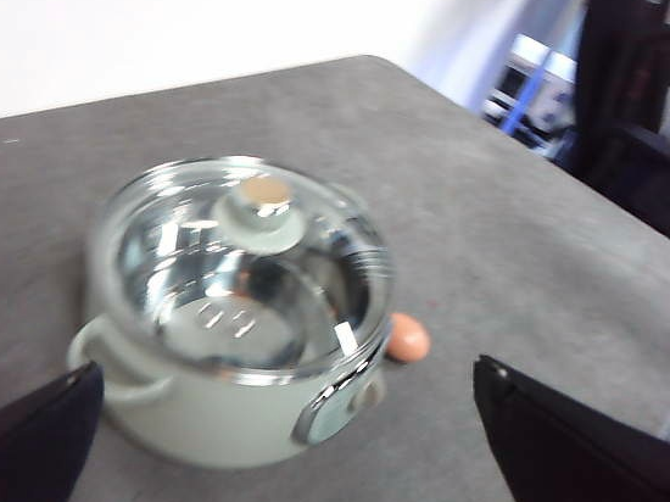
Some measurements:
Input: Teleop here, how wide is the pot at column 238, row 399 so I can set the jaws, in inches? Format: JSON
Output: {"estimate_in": 8.7}
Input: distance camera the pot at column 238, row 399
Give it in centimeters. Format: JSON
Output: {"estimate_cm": 35.6}
